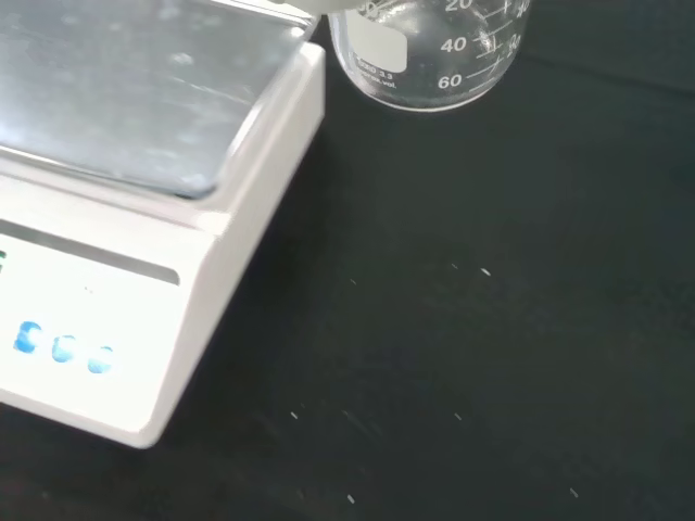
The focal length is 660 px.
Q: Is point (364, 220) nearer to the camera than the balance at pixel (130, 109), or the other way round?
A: The closer one is the balance at pixel (130, 109).
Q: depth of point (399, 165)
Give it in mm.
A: Roughly 407 millimetres from the viewpoint.
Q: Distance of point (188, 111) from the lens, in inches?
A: It's 12.5 inches away.
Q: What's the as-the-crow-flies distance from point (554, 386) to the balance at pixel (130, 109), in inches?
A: That's roughly 9.6 inches.
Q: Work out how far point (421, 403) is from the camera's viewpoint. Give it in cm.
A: 31.6 centimetres, roughly.
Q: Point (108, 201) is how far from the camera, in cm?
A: 30.0 centimetres from the camera.
